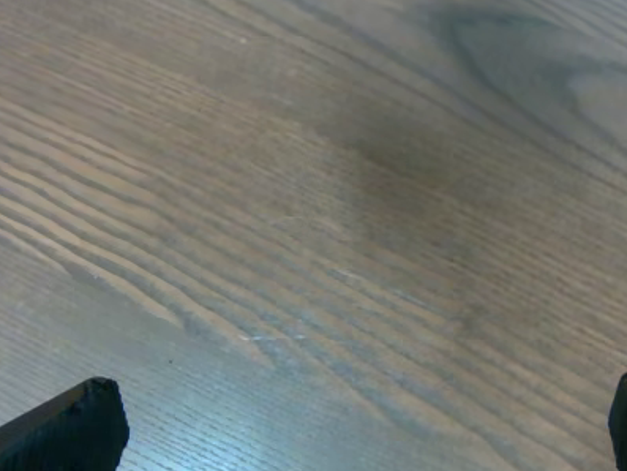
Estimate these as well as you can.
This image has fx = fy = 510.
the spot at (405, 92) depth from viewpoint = 33.7 centimeters
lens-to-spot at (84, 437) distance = 8.7 centimeters
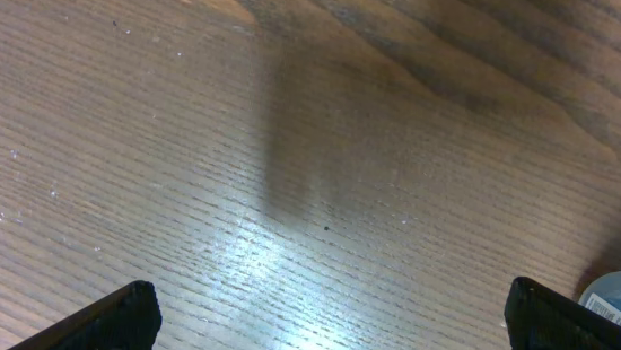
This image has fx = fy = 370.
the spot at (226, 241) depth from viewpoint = 16.7 centimeters
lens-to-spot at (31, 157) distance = 16.9 centimeters
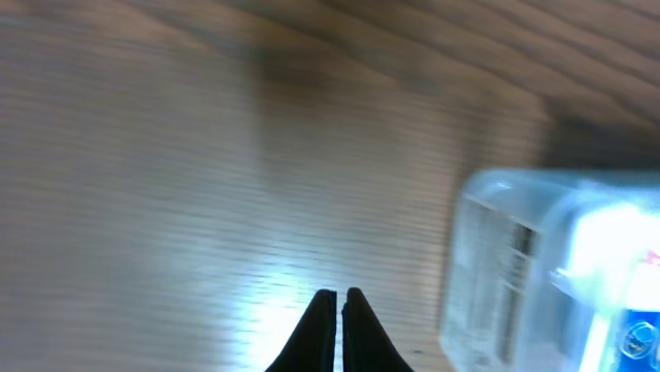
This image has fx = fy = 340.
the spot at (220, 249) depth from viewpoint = 16.9 centimeters
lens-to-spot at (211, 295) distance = 17.3 centimeters
